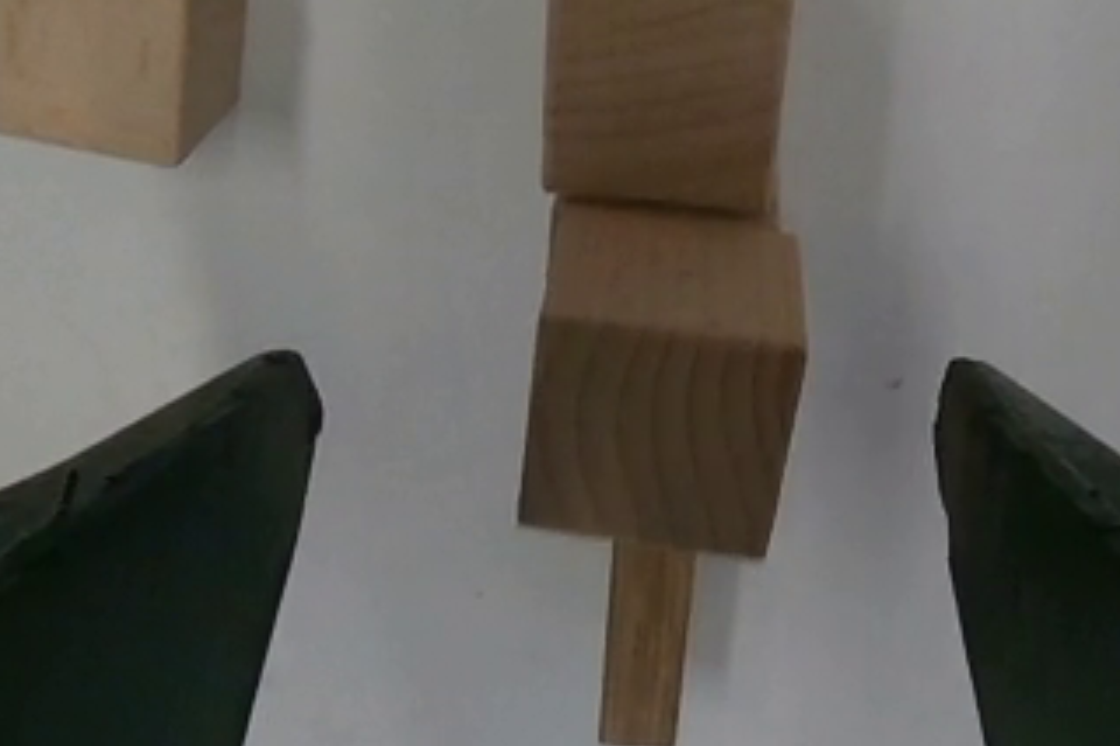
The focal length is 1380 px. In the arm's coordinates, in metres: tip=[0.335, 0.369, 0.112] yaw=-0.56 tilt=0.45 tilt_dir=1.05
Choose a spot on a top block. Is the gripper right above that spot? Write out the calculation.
Top block: at (666, 373)
Spot straight below the gripper: (622, 367)
Error right in the image ≈ 0.005 m
Error up in the image ≈ 0.000 m
Image right, in the arm's axes = (cos(yaw), sin(yaw)) = (cos(-0.56), sin(-0.56)) = (0.847, -0.531)
Image up, in the arm's axes = (-sin(yaw), cos(yaw)) = (0.531, 0.847)
Move = error right * image right + error up * image up = 0.005 * (0.847, -0.531) + 0.000 * (0.531, 0.847) = (0.004, -0.003) m
Goal = tip + move = (0.335, 0.369) + (0.004, -0.003) = (0.339, 0.366) m
Distance to move = sqrt(0.004^2 + (-0.003)^2) = 0.005 m
Lined up (within 0.02 m)? 0.005 < 0.02, so yes
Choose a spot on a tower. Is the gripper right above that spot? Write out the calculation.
Tower: at (666, 225)
Spot straight below the gripper: (622, 367)
Error right in the image ≈ 0.004 m
Error up in the image ≈ 0.005 m
Image right, in the arm's axes = (cos(yaw), sin(yaw)) = (cos(-0.56), sin(-0.56)) = (0.847, -0.531)
Image up, in the arm's axes = (-sin(yaw), cos(yaw)) = (0.531, 0.847)
Move = error right * image right + error up * image up = 0.004 * (0.847, -0.531) + 0.005 * (0.531, 0.847) = (0.006, 0.002) m
Goal = tip + move = (0.335, 0.369) + (0.006, 0.002) = (0.341, 0.371) m
Distance to move = sqrt(0.006^2 + 0.002^2) = 0.006 m
Lined up (within 0.02 m)? 0.006 < 0.02, so yes
